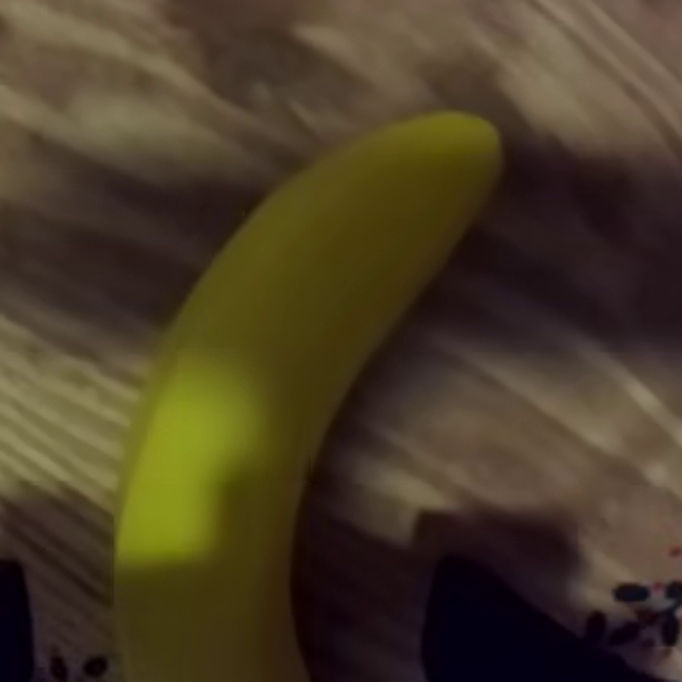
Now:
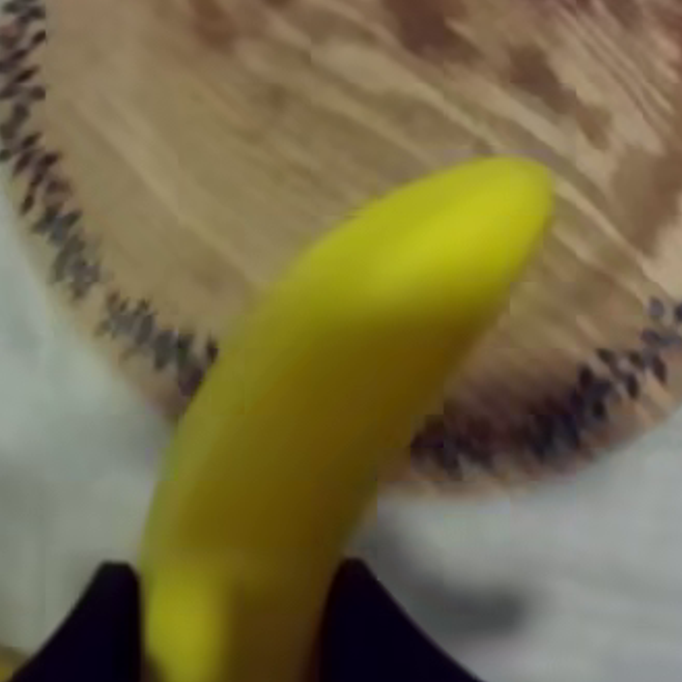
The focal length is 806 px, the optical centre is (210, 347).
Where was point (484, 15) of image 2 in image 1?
[360, 2]
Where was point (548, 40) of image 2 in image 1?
[497, 36]
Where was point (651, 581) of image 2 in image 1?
out of view
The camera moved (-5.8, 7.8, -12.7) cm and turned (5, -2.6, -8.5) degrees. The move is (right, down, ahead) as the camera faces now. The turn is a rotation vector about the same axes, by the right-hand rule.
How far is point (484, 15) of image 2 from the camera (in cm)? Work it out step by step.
Match in image 1: (360, 2)
Lens distortion: too large to triangulate
Depth by eye ≈ 26.6 cm
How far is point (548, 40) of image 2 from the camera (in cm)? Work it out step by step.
Match in image 1: (497, 36)
Lens distortion: too large to triangulate
Depth by eye ≈ 26.0 cm
